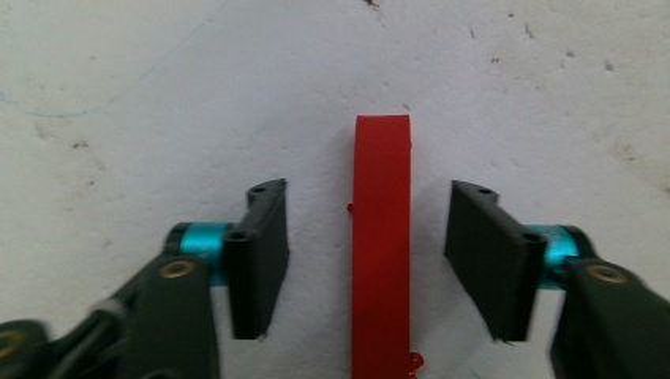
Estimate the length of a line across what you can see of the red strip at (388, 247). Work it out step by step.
True size ≈ 1.6 cm
Edges: (353, 247), (408, 247)
Apparent size = 408 − 353 = 55 px
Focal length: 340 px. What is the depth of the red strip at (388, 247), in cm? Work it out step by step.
Depth = focal length × true size / apparent size = 340 × 1.6 / 55 = 9.9 cm
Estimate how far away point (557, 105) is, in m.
0.12
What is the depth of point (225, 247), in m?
0.07
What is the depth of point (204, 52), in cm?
12.3
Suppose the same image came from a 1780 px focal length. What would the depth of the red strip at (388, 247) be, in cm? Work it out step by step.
Depth = focal length × true size / apparent size = 1780 × 1.6 / 55 = 51.8 cm
